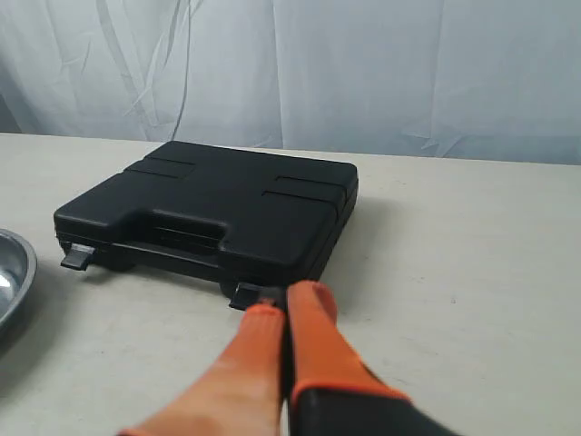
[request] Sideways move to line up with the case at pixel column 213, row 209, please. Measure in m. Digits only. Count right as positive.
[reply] -0.072
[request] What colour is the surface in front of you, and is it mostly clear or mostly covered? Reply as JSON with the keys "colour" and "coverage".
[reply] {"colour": "cream", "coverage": "mostly clear"}
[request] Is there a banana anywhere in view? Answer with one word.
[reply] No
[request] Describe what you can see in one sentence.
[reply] A closed black plastic case with a handle and latches lies on a pale tabletop, with part of a shiny metal bowl-like object at the left edge, a light sheet hanging behind, and orange and black gripper fingers in the foreground.
